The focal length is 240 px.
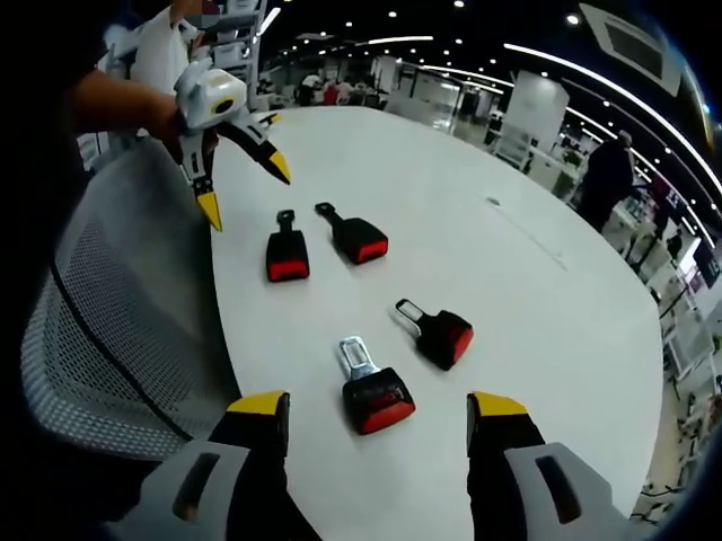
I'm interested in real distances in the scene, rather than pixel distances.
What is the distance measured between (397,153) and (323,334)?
2.164 feet

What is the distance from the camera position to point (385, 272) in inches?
12.32

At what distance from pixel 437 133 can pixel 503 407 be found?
4.552ft

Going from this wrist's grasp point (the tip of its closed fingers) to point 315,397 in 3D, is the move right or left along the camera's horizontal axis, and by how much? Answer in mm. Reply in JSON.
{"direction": "left", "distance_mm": 52}

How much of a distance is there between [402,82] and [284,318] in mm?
5747

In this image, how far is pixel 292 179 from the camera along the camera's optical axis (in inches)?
18.67

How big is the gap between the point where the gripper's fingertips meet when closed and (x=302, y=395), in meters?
0.102

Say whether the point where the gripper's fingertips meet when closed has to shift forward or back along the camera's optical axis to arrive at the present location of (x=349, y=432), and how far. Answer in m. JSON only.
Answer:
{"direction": "forward", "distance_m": 0.051}

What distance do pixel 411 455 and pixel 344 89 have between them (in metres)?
5.117

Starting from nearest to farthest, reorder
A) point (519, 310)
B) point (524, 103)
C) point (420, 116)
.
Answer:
1. point (519, 310)
2. point (420, 116)
3. point (524, 103)

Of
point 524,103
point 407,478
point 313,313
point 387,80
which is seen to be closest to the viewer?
point 407,478

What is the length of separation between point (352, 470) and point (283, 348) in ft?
0.439

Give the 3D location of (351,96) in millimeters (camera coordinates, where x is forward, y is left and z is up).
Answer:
(3631, 324, 3535)

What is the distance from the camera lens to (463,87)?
3448 mm

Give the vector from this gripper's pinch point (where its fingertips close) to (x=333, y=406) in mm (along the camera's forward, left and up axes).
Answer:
(65, 35, -51)

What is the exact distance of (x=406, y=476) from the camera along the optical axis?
15.2 cm

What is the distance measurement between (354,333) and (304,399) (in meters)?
0.088

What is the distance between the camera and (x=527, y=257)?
1.296 ft

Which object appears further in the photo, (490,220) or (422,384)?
(490,220)

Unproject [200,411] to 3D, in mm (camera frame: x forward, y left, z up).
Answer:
(133, 133, -105)

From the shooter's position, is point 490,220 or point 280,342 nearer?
point 280,342

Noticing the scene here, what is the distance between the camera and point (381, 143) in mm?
757

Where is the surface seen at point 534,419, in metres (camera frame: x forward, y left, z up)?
(0.188, -0.189, -0.160)

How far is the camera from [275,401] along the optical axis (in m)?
0.090

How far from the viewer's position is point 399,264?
1.070ft

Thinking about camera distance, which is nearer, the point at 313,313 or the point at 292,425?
the point at 292,425

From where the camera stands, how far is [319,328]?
0.244 metres
